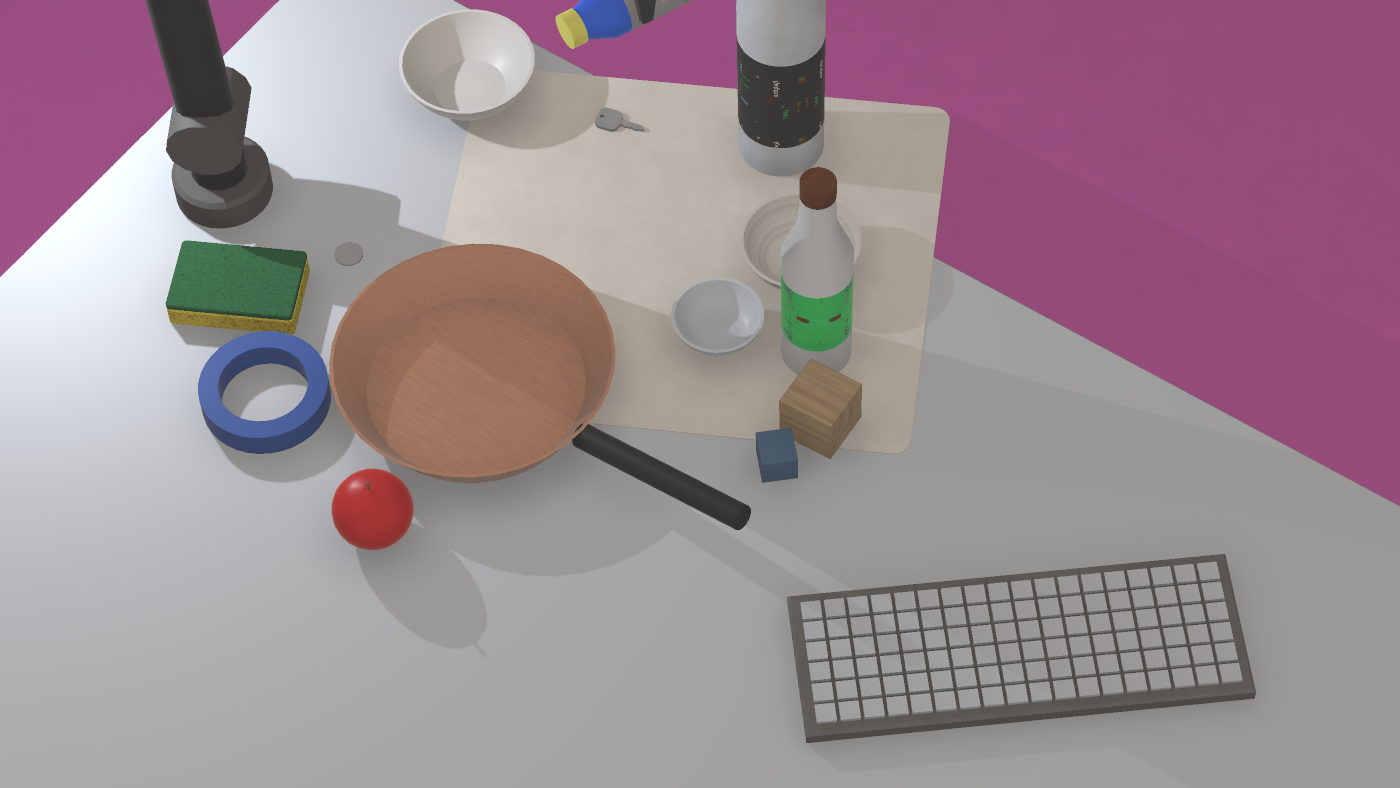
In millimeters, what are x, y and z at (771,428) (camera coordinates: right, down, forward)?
(60, 29, 2880)

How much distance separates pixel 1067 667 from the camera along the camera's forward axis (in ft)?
8.937

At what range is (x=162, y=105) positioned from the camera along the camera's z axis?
159.27 inches

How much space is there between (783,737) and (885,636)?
0.117 meters

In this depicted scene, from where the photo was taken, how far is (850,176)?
9.945ft

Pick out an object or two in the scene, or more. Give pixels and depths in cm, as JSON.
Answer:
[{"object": "bottle", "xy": [817, 279], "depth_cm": 279.3}, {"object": "key", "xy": [614, 121], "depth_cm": 306.8}]

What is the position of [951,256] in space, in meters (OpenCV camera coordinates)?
(0.285, -0.156, 3.894)

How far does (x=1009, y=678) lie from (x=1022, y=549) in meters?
0.133

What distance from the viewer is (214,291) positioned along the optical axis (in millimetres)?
2940

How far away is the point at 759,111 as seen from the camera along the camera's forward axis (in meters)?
2.967

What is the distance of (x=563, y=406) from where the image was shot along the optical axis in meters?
2.892

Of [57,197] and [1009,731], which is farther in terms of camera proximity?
[57,197]

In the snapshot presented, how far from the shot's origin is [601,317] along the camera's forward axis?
9.505 feet

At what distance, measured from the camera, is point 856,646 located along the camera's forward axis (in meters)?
2.739

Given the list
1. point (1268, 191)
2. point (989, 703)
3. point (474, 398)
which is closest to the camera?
point (989, 703)

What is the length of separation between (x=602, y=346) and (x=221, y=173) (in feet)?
1.231

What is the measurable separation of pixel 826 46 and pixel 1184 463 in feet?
4.380

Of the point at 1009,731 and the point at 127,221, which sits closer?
the point at 1009,731
